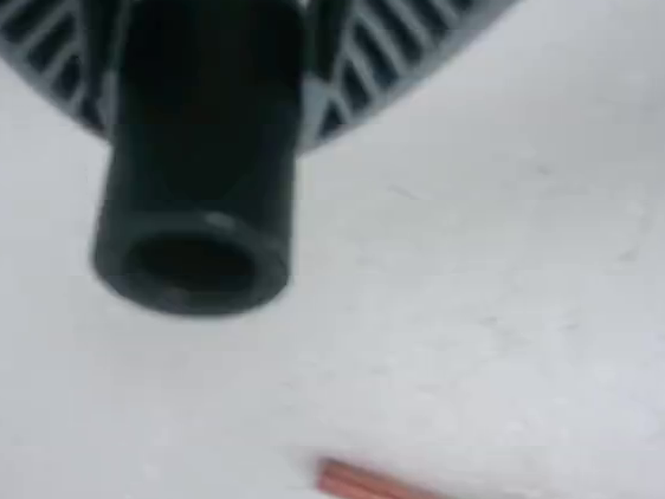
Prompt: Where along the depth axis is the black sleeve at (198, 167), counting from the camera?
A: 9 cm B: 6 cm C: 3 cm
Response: A

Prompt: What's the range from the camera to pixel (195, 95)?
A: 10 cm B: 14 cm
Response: A

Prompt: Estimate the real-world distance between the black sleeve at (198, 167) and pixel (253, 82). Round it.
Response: 2 cm.

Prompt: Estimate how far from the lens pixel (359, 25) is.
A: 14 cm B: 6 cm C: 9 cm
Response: C

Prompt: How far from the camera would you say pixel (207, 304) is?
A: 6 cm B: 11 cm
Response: B

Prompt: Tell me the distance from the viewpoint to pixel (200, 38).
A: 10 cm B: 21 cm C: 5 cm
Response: A

